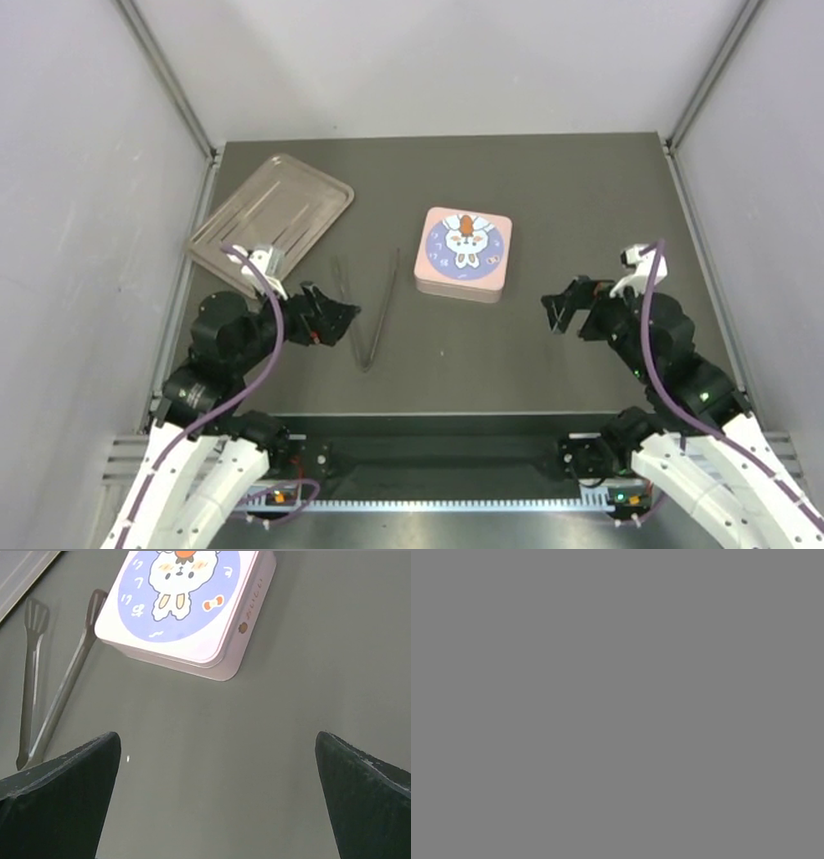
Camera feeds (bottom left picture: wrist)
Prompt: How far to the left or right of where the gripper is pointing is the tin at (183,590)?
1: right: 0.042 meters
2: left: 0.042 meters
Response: 2

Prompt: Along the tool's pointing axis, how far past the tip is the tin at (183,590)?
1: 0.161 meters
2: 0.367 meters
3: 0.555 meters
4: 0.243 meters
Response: 4

